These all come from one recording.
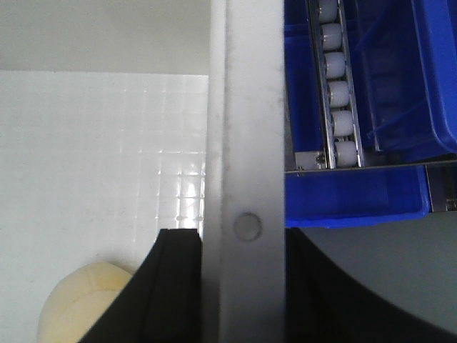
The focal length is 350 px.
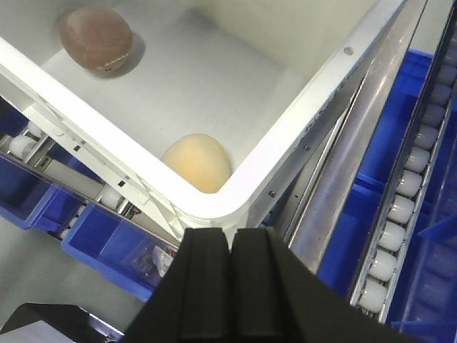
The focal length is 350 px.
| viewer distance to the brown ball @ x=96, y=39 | 413 millimeters |
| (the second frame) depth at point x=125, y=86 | 445 millimeters |
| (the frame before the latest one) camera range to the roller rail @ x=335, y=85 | 429 millimeters |
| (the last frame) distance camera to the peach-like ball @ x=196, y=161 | 351 millimeters |
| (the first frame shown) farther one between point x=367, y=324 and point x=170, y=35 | point x=170, y=35 |
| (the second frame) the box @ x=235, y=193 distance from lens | 185 millimeters |
